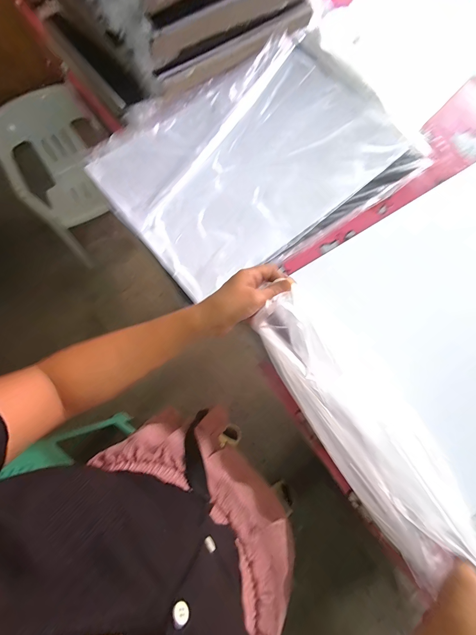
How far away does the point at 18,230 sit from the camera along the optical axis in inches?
58.99

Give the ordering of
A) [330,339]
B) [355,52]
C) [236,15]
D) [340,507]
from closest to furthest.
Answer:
[330,339] → [236,15] → [355,52] → [340,507]

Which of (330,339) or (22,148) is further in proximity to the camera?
(22,148)

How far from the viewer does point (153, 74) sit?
1.877 feet

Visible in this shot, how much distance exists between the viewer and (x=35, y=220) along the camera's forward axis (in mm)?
1484

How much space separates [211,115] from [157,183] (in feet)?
0.652

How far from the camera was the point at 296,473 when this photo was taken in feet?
3.820

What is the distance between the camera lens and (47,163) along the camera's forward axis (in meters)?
1.289

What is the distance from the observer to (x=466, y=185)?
53.6 centimetres

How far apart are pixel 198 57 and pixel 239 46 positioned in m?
0.093

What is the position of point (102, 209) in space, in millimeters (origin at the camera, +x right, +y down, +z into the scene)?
(-574, -460, 1281)

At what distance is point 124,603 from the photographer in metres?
0.163

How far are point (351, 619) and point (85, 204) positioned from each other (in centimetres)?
172.0

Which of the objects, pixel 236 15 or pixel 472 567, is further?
pixel 236 15

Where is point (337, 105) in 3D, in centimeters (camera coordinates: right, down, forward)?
(19.6, -41.7, 59.2)

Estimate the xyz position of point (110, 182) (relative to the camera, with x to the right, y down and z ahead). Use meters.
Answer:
(-0.241, -0.255, 0.570)

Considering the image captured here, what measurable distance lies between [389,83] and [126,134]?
56.3 centimetres

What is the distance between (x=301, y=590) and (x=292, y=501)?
0.848ft

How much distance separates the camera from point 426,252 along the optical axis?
51.5cm

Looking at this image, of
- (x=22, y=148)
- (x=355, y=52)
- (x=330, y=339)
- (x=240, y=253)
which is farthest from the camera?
(x=22, y=148)

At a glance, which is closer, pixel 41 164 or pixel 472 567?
pixel 472 567

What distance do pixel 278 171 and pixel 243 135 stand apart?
0.112 m

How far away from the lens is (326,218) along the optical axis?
53.8 centimetres
